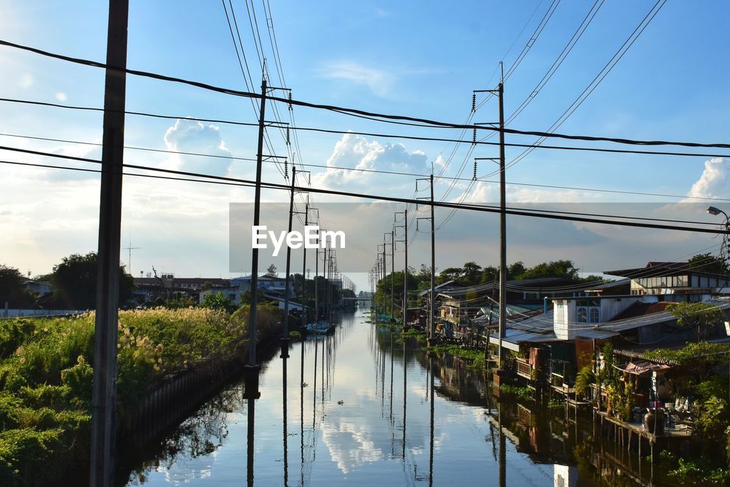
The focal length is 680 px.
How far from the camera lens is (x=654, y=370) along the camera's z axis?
2084 centimetres

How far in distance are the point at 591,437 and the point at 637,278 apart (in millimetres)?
24984

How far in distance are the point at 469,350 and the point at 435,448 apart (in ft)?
104

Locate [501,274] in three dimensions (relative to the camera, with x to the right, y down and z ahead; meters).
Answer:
(7.21, 1.63, 35.92)

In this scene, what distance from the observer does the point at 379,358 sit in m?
53.5

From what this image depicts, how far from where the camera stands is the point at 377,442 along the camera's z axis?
74.5ft

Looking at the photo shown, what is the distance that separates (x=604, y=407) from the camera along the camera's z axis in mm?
23909

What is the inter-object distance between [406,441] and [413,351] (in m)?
37.1

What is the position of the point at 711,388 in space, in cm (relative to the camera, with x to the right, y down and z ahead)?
(904, 378, 1765)

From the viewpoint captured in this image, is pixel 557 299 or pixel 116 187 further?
pixel 557 299

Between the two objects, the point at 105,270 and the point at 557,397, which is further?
the point at 557,397

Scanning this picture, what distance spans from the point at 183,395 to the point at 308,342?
39.0 m

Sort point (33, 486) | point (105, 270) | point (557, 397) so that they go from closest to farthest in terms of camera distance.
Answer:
point (105, 270) < point (33, 486) < point (557, 397)

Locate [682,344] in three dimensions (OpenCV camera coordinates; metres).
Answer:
(11.39, 3.64, 24.31)

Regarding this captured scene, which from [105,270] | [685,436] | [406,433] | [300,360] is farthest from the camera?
[300,360]

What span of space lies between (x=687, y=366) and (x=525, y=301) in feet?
147

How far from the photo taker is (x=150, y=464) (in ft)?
65.5

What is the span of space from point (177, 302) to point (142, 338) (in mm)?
32870

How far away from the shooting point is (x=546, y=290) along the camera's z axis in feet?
198

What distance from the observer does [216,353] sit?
37.0 metres

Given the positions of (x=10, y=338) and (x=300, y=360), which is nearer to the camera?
(x=10, y=338)

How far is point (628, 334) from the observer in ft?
89.2

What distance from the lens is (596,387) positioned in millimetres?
24795
